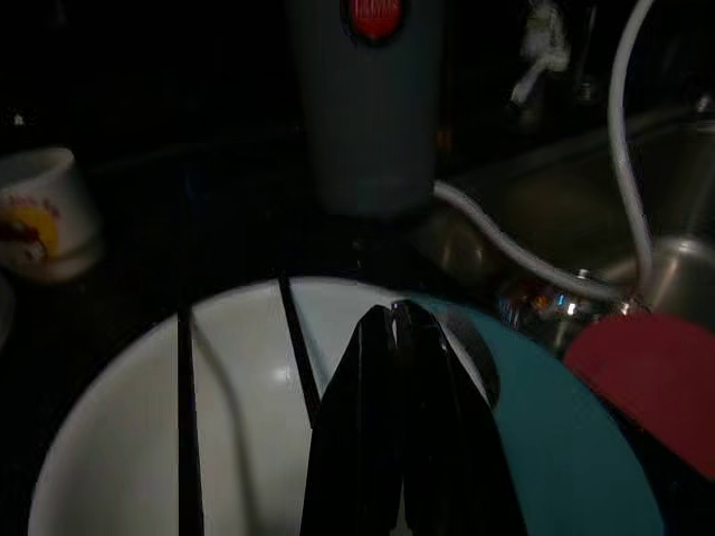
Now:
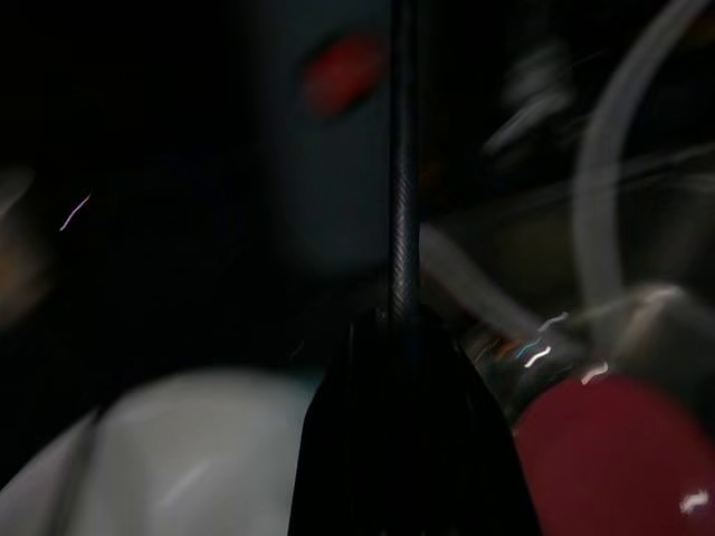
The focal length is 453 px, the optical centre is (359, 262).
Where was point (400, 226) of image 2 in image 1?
moved
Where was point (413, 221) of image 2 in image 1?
on the gripper
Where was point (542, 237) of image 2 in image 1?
[564, 187]
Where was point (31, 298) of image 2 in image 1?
[89, 255]
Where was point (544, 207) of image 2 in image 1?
[563, 157]
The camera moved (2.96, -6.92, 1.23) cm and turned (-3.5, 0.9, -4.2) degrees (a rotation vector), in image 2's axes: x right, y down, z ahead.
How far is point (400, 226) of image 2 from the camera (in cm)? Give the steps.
Match in image 1: it moved, so can't triangulate
Depth by eye ≈ 9.3 cm
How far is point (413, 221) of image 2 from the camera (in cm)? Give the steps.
Match in image 1: it moves with the camera, so can't triangulate
Depth by eye ≈ 9.3 cm
